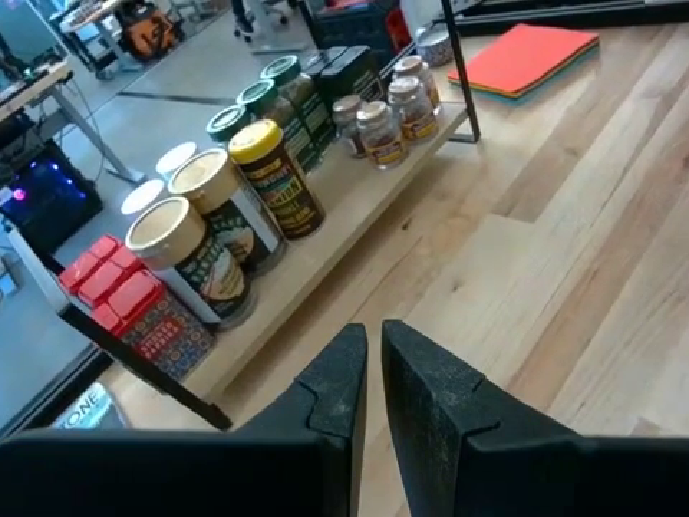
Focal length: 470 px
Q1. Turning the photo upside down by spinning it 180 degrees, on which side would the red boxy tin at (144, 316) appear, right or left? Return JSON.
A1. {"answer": "right"}

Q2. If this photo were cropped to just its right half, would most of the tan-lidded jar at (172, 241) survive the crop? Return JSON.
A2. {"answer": "no"}

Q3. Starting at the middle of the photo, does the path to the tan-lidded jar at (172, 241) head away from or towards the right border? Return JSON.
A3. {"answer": "away from"}

